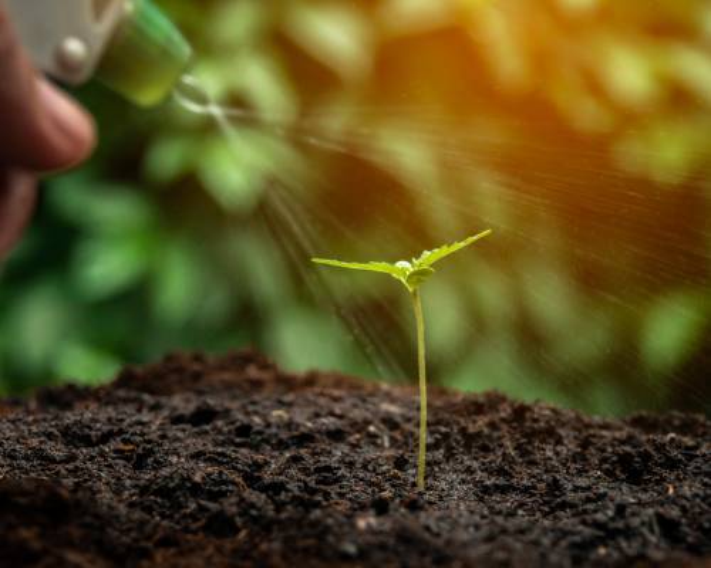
> longest dimension the plant stem at (421, 388)
Reply in plain English.
Maybe 6.3 centimetres.
> If I'm looking through this camera, how far away is the green sprout at (414, 283)? Reply in plain English.
The camera is 42.6 centimetres from the green sprout at (414, 283).
> If you measured the green sprout at (414, 283) with a tape, what would you get along its longest side? Reply in plain English.
7.1 centimetres end to end.
> Camera-to-plant stem at (421, 388) range? Reply in plain English.
Close to 42.4 centimetres.
> Planning a pinch grasp on the plant stem at (421, 388): how wide is it? Reply in plain English.
My estimate is 0.2 centimetres.
> Can you estimate how far the green sprout at (414, 283) is from the plant stem at (421, 388)? Reply in plain English.
It's about 3.3 centimetres.
